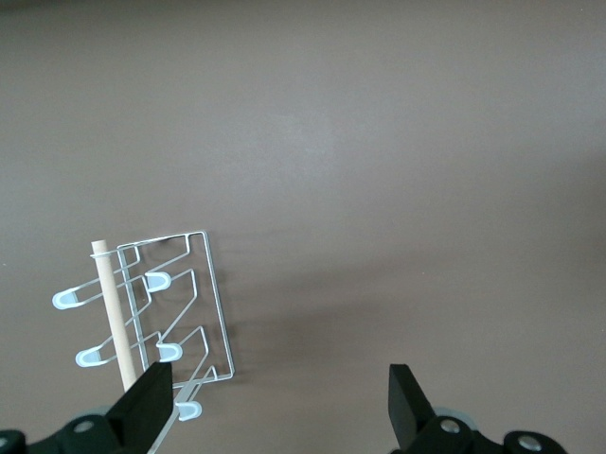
For this image, determine the depth of the rack located at [175, 304]. [metres]
The depth of the rack located at [175, 304] is 0.543m.

Let me know the depth of the point at [543, 187]. [metres]
Looking through the camera, the point at [543, 187] is about 0.526m away.

What distance separates the point at [367, 305] from the camera (metres)?
The point at [367, 305] appears at a camera distance of 0.543m.

For this image, determine the depth of the point at [30, 234]. [metres]
In camera coordinates, the point at [30, 234] has a depth of 0.533m.

From the point at [434, 359], how far is the rack located at [175, 304] (metres)?
The Euclidean distance from the point at [434, 359] to the rack located at [175, 304] measures 0.397m.

does the point at [142, 321] exceed 0.3m in distance from the camera
Yes

How far away does the point at [216, 270] sit from the point where this was shot (metres)?
From the lens, the point at [216, 270] is about 0.538m away.

